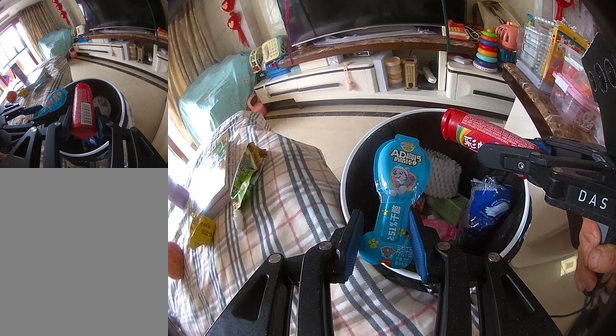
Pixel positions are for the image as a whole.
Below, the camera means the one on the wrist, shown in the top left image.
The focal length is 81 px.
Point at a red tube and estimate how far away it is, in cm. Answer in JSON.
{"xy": [83, 109], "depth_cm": 10.0}
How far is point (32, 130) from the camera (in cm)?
6.1
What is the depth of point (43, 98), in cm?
28.0
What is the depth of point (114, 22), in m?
0.74
